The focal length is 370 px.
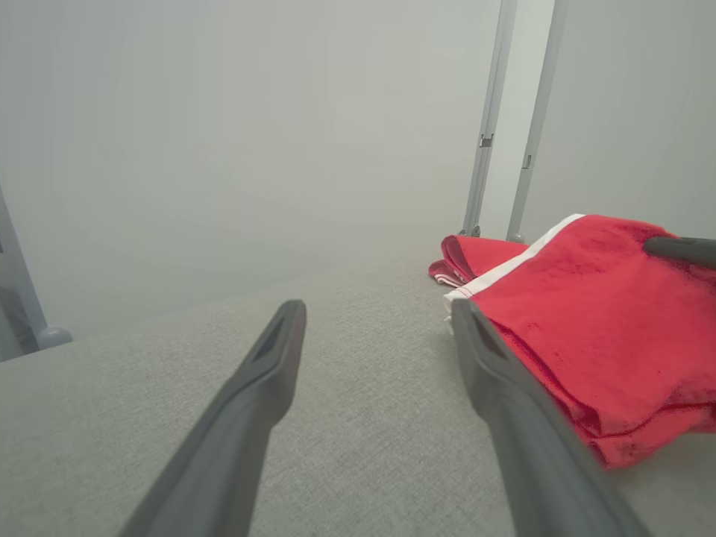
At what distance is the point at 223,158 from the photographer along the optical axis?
0.603m

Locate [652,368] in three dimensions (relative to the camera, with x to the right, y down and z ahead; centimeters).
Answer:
(16.6, 5.7, 19.1)

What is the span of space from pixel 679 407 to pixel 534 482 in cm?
19.7

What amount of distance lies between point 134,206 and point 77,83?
16.3cm

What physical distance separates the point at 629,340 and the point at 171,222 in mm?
601

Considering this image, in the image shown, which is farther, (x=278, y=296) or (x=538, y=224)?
(x=538, y=224)

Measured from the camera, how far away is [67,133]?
0.478 meters

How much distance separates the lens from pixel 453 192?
3.268ft

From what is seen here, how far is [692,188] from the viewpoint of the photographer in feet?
2.158

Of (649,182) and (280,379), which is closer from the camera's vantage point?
(280,379)

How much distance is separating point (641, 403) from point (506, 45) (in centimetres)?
99.8

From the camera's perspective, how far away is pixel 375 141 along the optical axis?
0.779 metres

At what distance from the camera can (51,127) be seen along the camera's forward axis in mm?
466

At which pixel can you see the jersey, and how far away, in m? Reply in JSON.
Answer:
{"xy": [615, 335], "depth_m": 0.209}

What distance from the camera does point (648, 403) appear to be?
17.6 cm

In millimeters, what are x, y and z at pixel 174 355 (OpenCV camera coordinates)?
(-134, 64, 276)

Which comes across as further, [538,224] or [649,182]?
[538,224]

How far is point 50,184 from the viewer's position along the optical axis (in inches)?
19.03
